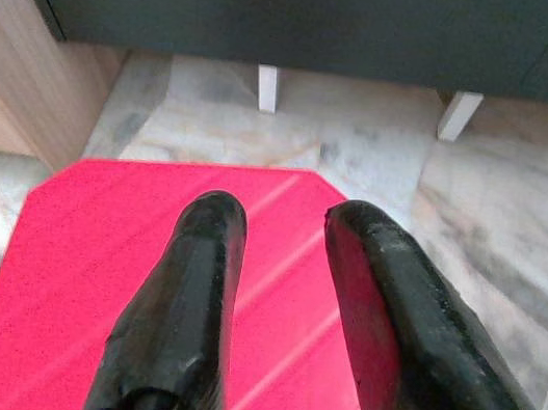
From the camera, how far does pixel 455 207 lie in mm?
844

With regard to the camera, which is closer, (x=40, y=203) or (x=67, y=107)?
(x=40, y=203)

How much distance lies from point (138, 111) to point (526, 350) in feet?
2.929

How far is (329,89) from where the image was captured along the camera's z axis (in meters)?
0.980

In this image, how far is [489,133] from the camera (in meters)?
0.931

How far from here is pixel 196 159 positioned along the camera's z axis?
0.878 m

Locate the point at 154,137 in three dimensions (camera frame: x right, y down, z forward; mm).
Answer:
(-259, -146, 903)

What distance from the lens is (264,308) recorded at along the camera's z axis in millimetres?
280

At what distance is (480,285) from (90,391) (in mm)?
827

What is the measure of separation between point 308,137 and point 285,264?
0.644 m

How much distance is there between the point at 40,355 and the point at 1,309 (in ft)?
0.145

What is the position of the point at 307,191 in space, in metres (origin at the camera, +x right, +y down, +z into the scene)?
(0.026, -0.011, 0.333)

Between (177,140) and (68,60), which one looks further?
(177,140)

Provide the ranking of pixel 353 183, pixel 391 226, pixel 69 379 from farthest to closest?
1. pixel 353 183
2. pixel 69 379
3. pixel 391 226

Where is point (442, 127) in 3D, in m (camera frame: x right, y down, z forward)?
(0.359, -0.167, 0.901)

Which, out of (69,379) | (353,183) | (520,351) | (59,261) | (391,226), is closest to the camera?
(391,226)

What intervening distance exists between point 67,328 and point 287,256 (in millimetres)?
153

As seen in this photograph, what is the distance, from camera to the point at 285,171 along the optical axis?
1.121 feet

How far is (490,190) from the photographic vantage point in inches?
34.06

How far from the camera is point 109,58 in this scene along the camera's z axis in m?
0.906

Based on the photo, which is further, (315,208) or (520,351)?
(520,351)

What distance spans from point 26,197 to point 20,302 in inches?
3.34

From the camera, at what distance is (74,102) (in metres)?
0.804
